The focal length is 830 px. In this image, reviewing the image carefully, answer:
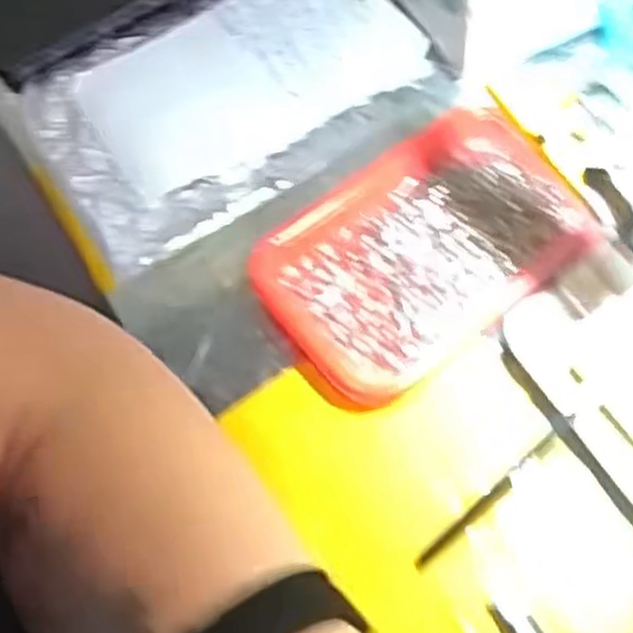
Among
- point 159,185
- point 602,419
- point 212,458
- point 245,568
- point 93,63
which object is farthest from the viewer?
point 93,63

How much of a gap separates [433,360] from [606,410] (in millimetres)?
86

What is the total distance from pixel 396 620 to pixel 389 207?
0.642ft

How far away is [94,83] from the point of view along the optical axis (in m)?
0.53

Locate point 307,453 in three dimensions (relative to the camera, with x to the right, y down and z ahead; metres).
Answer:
(-0.002, 0.059, 0.385)

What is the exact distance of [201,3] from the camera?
54.4cm

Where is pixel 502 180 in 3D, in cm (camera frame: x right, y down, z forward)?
(9.8, -7.2, 42.7)

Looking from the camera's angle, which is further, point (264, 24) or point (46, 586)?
point (264, 24)

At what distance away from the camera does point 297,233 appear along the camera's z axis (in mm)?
425

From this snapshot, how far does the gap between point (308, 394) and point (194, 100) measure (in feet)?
0.69

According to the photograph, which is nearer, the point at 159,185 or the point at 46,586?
the point at 46,586

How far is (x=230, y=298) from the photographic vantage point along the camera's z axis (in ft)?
1.40

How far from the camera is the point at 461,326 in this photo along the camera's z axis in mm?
397

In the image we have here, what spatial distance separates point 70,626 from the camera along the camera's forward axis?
0.27m

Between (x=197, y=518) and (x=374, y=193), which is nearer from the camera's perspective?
(x=197, y=518)

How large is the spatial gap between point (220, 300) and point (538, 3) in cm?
23.4

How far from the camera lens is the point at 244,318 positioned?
0.42m

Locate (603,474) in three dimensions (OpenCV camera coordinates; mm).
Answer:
(119, 65, 341)

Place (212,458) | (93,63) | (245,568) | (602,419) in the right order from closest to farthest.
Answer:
(245,568) → (212,458) → (602,419) → (93,63)

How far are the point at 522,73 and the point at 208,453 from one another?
0.30 m

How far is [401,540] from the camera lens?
0.36 m

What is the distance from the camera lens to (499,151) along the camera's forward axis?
0.44 m
